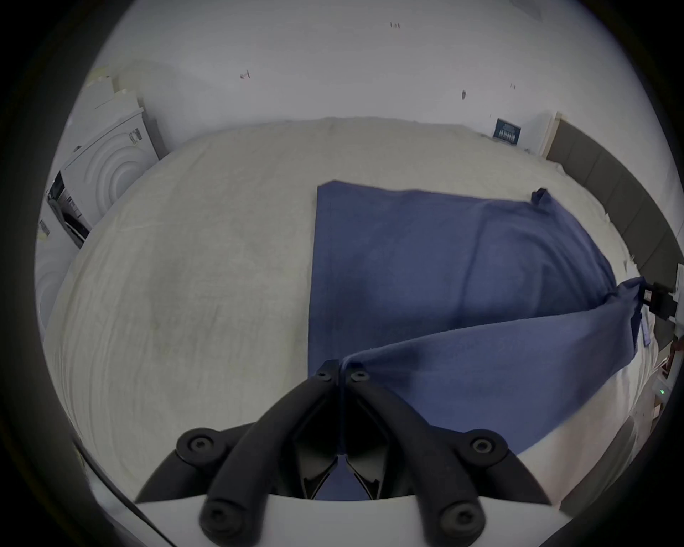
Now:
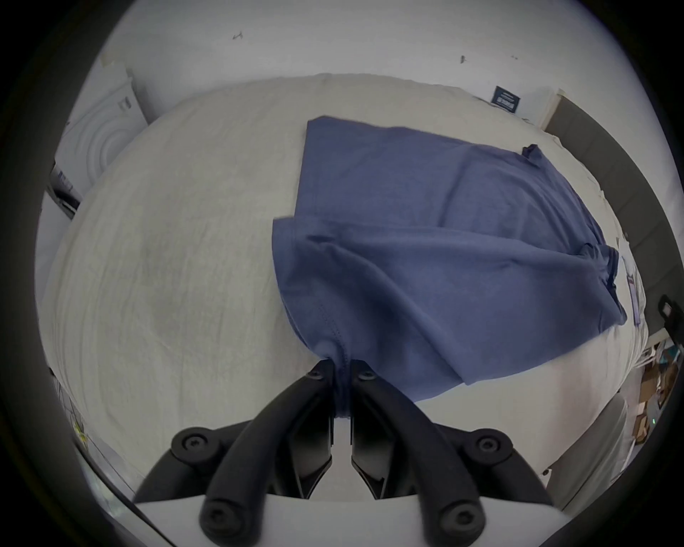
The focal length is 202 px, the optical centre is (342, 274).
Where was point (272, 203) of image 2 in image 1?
[285, 291]
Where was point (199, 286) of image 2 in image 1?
[214, 375]
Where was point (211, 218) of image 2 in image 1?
[221, 300]
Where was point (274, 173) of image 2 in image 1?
[285, 252]
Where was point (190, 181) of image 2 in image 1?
[198, 249]
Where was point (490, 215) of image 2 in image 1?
[505, 290]
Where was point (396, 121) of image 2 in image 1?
[407, 182]
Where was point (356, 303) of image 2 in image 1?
hidden
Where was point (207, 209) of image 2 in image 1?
[217, 289]
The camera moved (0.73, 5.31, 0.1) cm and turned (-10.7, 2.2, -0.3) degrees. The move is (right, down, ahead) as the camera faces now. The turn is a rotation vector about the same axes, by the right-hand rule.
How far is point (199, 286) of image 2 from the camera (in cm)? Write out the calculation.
In image 1: (214, 375)
Lens distortion: too large to triangulate
Estimated depth ≈ 15.4 cm
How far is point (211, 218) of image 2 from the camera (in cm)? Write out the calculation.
In image 1: (221, 300)
Lens distortion: too large to triangulate
Estimated depth ≈ 18.5 cm
